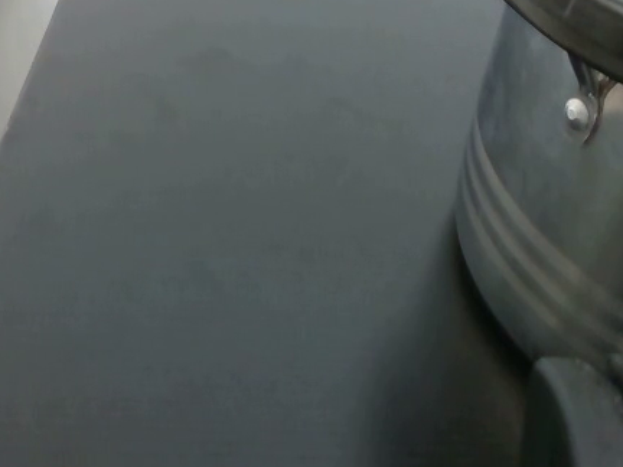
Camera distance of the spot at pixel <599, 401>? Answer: The depth is 0.100 m.
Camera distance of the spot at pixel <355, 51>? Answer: The depth is 0.443 m.
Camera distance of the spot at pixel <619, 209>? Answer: The depth is 0.248 m.
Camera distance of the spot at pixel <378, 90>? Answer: The depth is 0.420 m.
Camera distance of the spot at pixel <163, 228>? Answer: The depth is 0.323 m.
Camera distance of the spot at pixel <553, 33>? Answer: The depth is 0.226 m.
